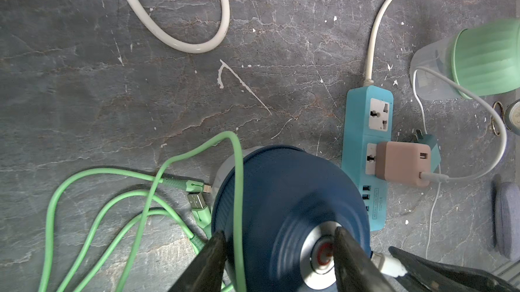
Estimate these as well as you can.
how far do the fingers have to go forward to get to the blue power strip at pixel <369, 133>
Use a full sentence.
The fingertips would come level with the blue power strip at pixel <369, 133> after a forward move of 13.7 cm.
Report the distance the pinkish adapter at pixel <400, 161> lies ahead of the fingertips along the gripper's heading. Use a full sentence.
Measured along the approach axis, the fingertips are short of the pinkish adapter at pixel <400, 161> by 10.4 cm.
is the pinkish adapter at pixel <400, 161> left of the jaws
No.
